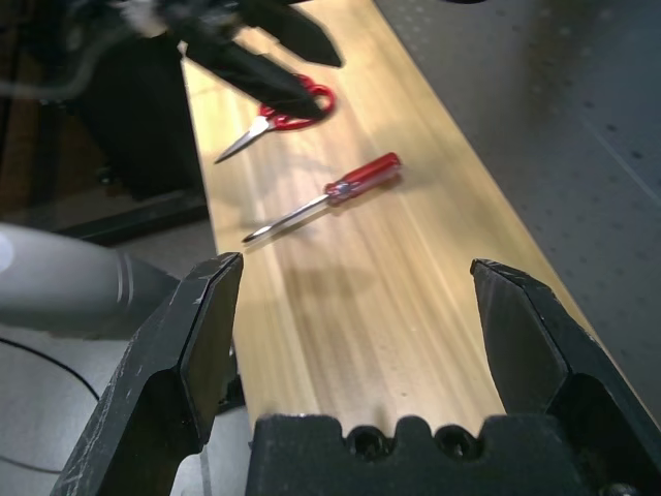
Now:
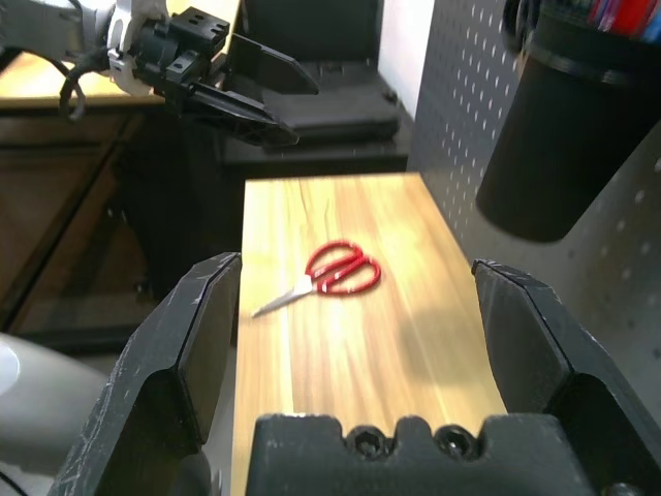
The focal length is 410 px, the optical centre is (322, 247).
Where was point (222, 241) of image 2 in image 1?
[174, 109]
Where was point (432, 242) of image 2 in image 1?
[385, 61]
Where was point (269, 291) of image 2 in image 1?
[228, 139]
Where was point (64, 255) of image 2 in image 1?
[15, 163]
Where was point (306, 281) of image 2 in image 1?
[263, 122]
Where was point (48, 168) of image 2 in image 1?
out of view
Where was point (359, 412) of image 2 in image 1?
[334, 228]
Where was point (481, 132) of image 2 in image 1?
out of view
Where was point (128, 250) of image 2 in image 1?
[81, 146]
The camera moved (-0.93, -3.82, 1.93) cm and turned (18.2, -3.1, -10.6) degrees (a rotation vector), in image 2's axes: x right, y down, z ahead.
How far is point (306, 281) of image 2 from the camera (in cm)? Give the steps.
Match in image 1: (263, 122)
Lens distortion: small
Corrected for the turn = (263, 122) rotated by (-18.2, 3.1, 10.6) degrees = (299, 249)
Shift in y = 249 - 281 = -32 px
Pixels from centre = 249 - 247 = 2 px
Depth = (focal length × move down - pixels from centre × move ahead) / shift = (410 × (-3.82) - 2 × 1.93) / (-32) = (-1566.2 - 3.86) / (-32) = -1570.06 / (-32) = 49.1 cm
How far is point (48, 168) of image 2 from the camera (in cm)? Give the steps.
Match in image 1: out of view, so can't triangulate
Depth ≈ 186.0 cm
